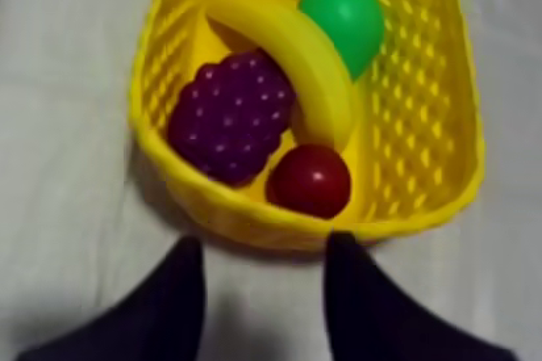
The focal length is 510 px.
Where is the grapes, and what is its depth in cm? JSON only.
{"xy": [232, 113], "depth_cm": 28.8}
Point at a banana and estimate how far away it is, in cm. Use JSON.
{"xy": [294, 57], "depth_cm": 30.7}
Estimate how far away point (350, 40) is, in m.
0.325
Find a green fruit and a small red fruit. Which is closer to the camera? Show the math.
Green fruit: at (342, 17), depth ≈ 32.4 cm
Small red fruit: at (309, 180), depth ≈ 29.0 cm
Comparison: 29.0 < 32.4
Closer to the camera: small red fruit
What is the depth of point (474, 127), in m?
0.264
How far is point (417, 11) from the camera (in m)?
0.341
